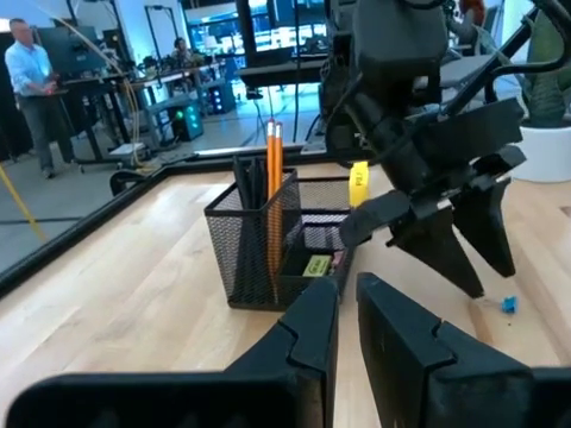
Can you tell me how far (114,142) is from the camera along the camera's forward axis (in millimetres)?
4468

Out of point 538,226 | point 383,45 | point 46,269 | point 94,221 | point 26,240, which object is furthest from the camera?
point 26,240

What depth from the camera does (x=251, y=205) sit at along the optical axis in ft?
1.173

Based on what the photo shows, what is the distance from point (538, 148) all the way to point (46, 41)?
4565 mm

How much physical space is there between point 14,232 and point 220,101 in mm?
2528

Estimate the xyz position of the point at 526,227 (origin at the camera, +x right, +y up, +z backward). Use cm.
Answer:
(26.8, -1.5, -41.1)

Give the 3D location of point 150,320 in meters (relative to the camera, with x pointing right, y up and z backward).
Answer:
(-0.129, -0.102, -0.374)

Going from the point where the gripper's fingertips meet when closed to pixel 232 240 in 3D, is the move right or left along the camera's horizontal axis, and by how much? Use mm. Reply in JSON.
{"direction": "left", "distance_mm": 61}

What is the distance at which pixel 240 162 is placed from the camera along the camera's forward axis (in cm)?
36.5

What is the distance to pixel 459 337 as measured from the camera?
0.066 meters

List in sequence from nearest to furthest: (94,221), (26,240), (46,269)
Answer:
1. (46,269)
2. (94,221)
3. (26,240)

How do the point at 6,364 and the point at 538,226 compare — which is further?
the point at 538,226

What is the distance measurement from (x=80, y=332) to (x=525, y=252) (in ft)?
1.448

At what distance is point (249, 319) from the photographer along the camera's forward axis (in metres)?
0.350

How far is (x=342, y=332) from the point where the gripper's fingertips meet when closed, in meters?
0.221

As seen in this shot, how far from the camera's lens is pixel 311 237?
1.388 ft

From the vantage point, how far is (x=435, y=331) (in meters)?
0.069

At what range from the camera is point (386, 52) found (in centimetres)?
24.4

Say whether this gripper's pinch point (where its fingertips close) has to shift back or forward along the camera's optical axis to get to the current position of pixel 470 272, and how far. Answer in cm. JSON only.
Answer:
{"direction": "forward", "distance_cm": 17.6}

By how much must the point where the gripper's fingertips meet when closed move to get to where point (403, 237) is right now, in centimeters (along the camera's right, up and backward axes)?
(7.7, 0.2, -18.9)

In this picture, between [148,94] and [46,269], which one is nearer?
[46,269]

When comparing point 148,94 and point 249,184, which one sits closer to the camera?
point 249,184

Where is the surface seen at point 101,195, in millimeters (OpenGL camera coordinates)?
(-1635, 164, -3527)

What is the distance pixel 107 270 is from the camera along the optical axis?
0.481 m

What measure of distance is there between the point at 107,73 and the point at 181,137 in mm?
988

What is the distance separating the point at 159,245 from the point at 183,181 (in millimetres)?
278

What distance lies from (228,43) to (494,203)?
4.597 metres
